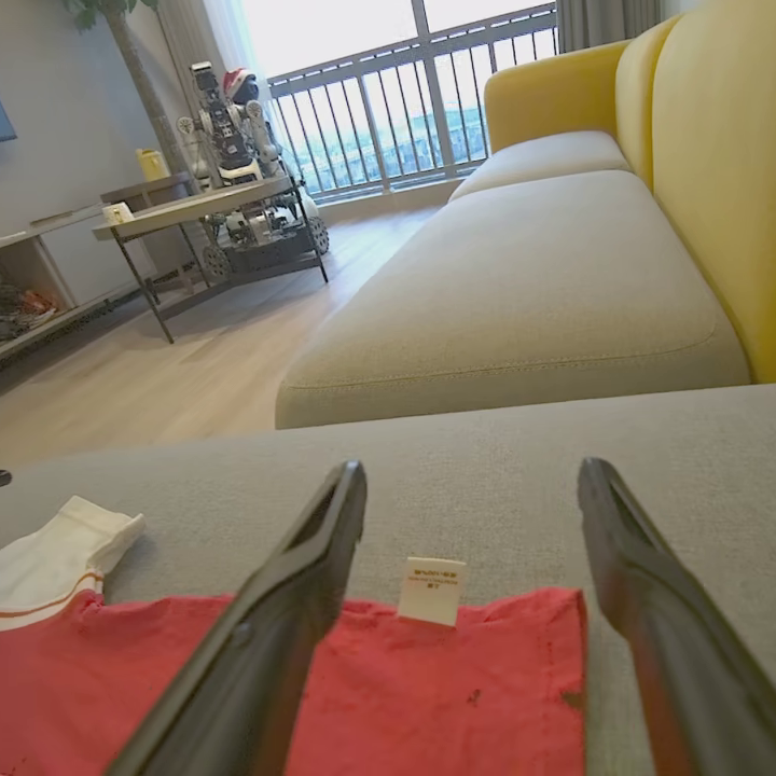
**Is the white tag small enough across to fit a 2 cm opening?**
No

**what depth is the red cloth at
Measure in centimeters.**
Approximately 21.1 cm

